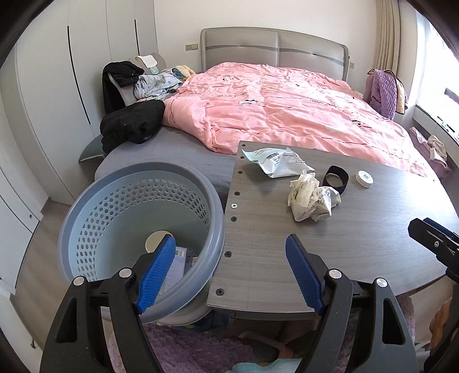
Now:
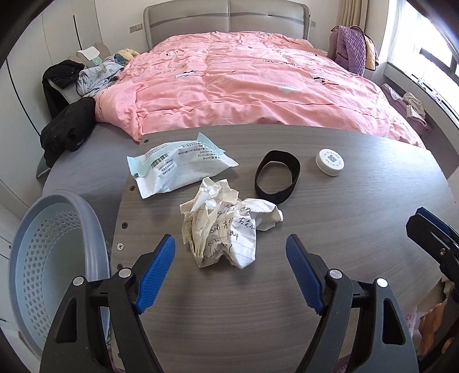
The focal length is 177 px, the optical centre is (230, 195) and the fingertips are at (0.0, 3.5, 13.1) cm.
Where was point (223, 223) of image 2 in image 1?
[315, 193]
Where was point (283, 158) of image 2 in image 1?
[338, 171]
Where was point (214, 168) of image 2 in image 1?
[300, 169]
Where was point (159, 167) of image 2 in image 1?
[273, 159]
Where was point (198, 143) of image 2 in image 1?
[293, 152]
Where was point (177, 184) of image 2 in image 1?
[277, 174]
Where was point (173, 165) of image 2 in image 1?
[279, 161]
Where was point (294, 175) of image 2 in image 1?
[344, 182]
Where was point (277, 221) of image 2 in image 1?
[337, 203]
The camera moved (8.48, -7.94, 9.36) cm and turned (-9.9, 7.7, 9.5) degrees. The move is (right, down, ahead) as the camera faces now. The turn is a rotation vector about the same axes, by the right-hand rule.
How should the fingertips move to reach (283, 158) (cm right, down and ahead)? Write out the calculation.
Match in image 1: (338, 171)
Lens distortion: too large to triangulate
Estimated depth ≈ 19.7 cm
Right of the camera ≈ 6.2 cm
Down from the camera ≈ -4.4 cm
From the fingertips = (right, down, depth) - fingertips = (6.2, -4.4, 19.7) - (0.0, 3.5, 13.1) = (6.2, -7.9, 6.6) cm
Between the fingers? no
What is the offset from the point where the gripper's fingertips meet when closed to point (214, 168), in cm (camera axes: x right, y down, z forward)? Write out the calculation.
Match in image 1: (300, 169)
Lens distortion: too large to triangulate
Estimated depth ≈ 18.5 cm
Right of the camera = (x - centre x) × depth / focal length = (214 - 230) × 18.5 / 177 = -1.7 cm
Down from the camera = (y - centre y) × depth / focal length = (168 - 195) × 18.5 / 177 = -2.8 cm
From the fingertips = (right, down, depth) - fingertips = (-1.7, -2.8, 18.5) - (0.0, 3.5, 13.1) = (-1.7, -6.3, 5.4) cm
Between the fingers? no
